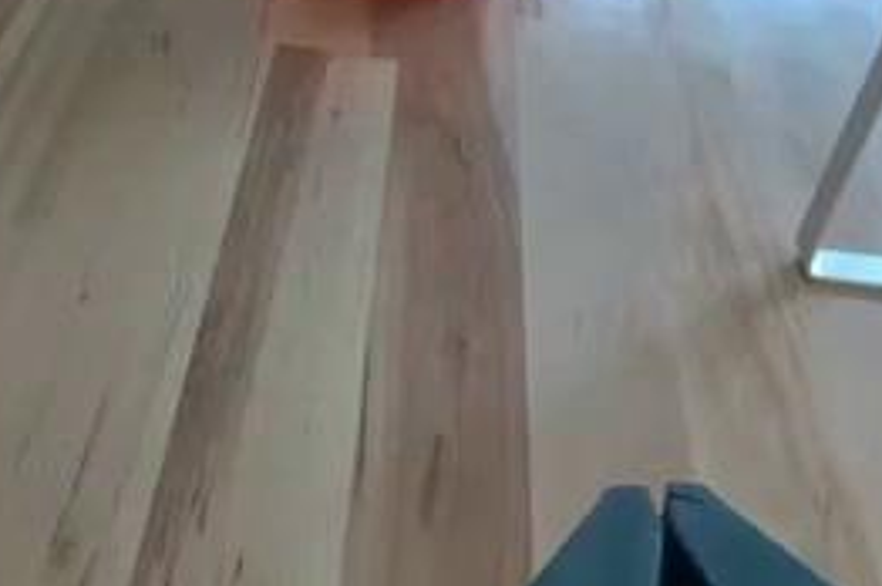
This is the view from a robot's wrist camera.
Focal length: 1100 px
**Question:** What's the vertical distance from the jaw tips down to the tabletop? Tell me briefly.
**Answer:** The drop is 0.126 m.

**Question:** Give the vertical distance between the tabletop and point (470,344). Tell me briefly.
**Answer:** It's 0.000 m up.

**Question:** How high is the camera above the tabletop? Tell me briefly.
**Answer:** It's 0.212 m up.

